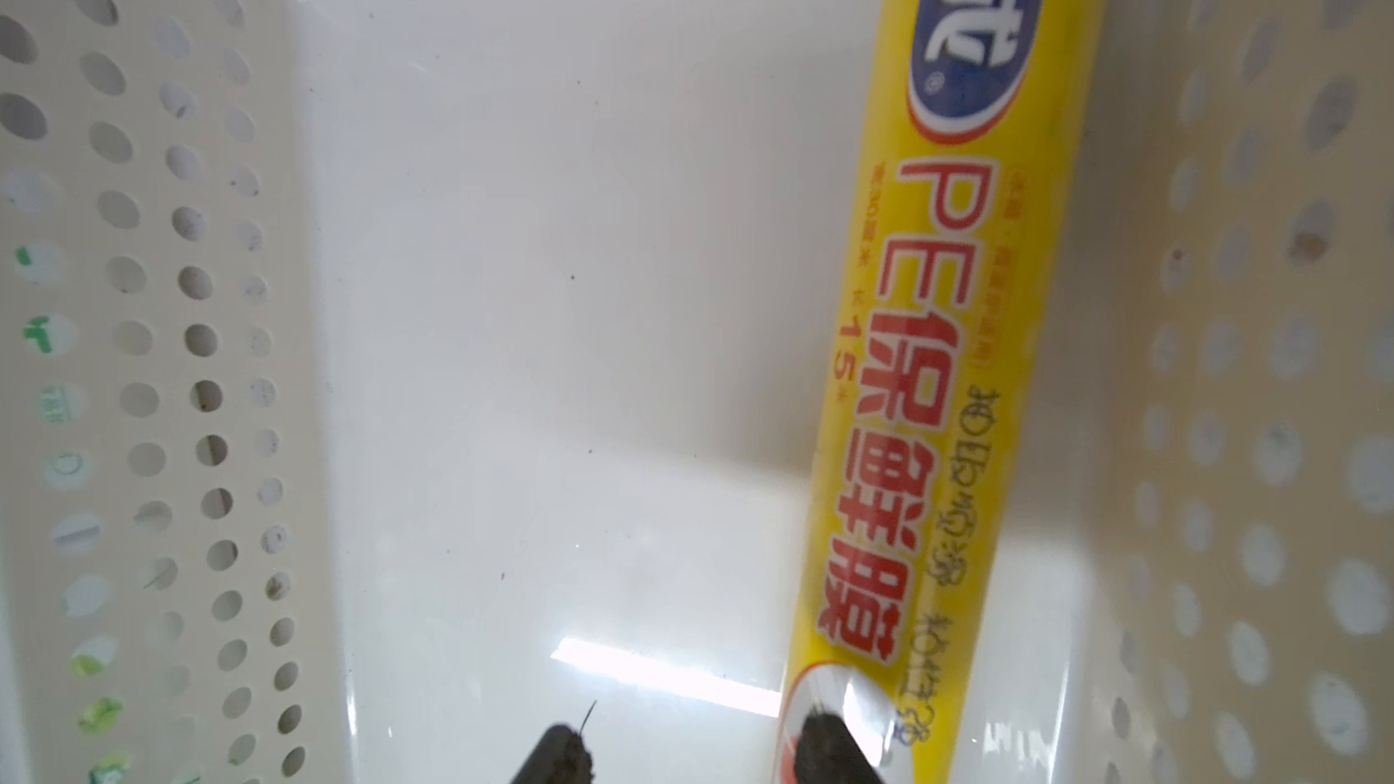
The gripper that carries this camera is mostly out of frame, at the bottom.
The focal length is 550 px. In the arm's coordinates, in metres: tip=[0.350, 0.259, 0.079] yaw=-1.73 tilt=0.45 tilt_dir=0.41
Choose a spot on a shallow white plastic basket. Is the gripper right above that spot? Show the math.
Shallow white plastic basket: at (427, 226)
Where the gripper would land: (739, 614)
Offset right in the picture ≈ -0.097 m
Offset up in the picture ≈ 0.105 m
Picture right, in the arm's axes = (cos(yaw), sin(yaw)) = (cos(-1.73), sin(-1.73)) = (-0.159, -0.987)
Picture up, in the arm's axes = (-sin(yaw), cos(yaw)) = (0.987, -0.159)
Move = offset right × picture right + offset up × picture up = -0.097 × (-0.159, -0.987) + 0.105 × (0.987, -0.159) = (0.119, 0.079) m
Goal = tip + move = (0.350, 0.259) + (0.119, 0.079) = (0.469, 0.338) m
Length of the move = √(0.119² + 0.079²) = 0.143 m
Lined up (within 0.02 m)? 0.143 ≥ 0.02, so no
